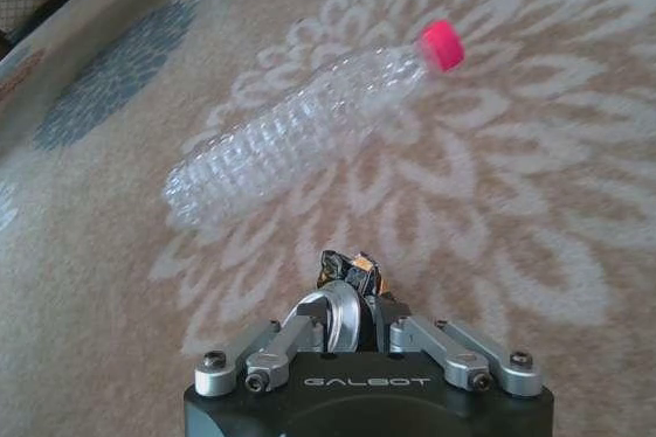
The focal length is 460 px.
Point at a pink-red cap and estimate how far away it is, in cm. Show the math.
Location: (441, 44)
Edges: (429, 25), (454, 67)
Span in the image = √((454 - 429)² + (67 - 25)²) = 49 px
Physical span ≈ 3.2 cm
Depth = focal length · physical span / span in the image = 460 · 3.2 / 49 = 30.0 cm
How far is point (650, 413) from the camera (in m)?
0.17
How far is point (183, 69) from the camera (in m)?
0.63
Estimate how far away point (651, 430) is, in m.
0.16
